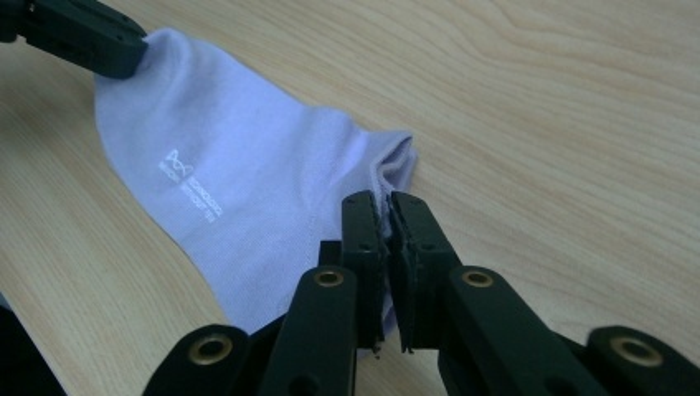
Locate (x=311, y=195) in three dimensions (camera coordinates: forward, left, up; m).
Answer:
(0.130, 0.014, 0.001)

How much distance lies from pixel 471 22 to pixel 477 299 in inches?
6.53

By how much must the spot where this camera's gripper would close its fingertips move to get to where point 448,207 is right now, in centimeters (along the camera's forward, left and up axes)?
(3.1, -3.1, 0.3)

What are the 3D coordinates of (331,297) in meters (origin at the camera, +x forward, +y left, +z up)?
(0.065, 0.003, -0.018)

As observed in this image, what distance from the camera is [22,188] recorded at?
0.175m

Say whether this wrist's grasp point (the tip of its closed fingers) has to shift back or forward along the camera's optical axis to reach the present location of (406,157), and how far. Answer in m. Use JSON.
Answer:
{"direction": "forward", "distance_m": 0.024}

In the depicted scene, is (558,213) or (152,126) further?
(152,126)

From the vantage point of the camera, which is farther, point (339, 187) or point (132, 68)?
point (132, 68)

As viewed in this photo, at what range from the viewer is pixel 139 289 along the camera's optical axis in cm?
14.6

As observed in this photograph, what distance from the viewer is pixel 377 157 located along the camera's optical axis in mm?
120

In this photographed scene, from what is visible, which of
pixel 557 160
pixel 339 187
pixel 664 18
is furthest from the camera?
pixel 664 18

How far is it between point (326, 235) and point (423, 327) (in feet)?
0.150

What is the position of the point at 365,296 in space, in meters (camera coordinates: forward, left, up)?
(0.078, -0.004, -0.021)

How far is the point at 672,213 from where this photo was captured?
0.132 m

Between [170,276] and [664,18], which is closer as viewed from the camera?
[170,276]

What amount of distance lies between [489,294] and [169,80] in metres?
0.171

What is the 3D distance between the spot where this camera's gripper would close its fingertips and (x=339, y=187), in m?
0.020

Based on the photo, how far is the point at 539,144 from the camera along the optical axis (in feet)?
0.492

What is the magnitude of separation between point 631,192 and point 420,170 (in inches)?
3.17

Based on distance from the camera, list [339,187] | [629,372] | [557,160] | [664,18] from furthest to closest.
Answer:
1. [664,18]
2. [557,160]
3. [339,187]
4. [629,372]

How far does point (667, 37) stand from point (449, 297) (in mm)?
184

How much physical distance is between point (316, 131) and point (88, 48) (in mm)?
109

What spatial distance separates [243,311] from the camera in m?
0.115

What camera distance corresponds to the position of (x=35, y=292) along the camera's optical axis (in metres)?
0.151

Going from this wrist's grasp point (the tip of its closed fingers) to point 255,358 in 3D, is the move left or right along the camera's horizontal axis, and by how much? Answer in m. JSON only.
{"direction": "left", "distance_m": 0.024}

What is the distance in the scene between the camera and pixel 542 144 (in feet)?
0.491

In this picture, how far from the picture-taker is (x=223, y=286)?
0.408 ft
